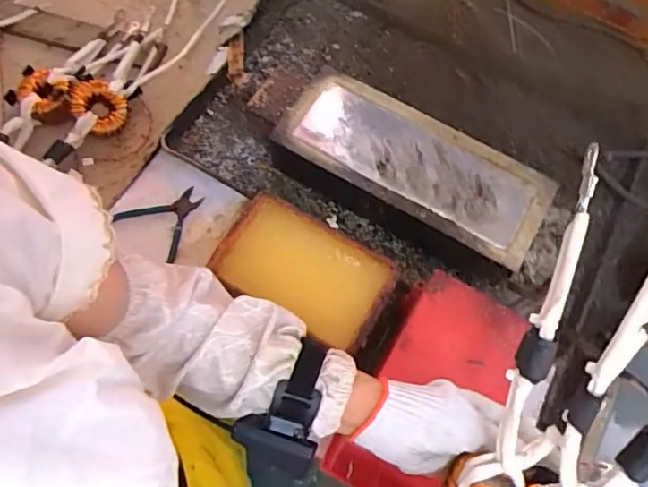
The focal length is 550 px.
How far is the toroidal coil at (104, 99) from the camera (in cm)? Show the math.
Edge pixels: (70, 107), (128, 107)
Actual span ≈ 8.2 cm
Span in the image = 128 − 70 = 58 px
Depth = focal length × actual span / span in the image = 550 × 8.2 / 58 = 77.8 cm
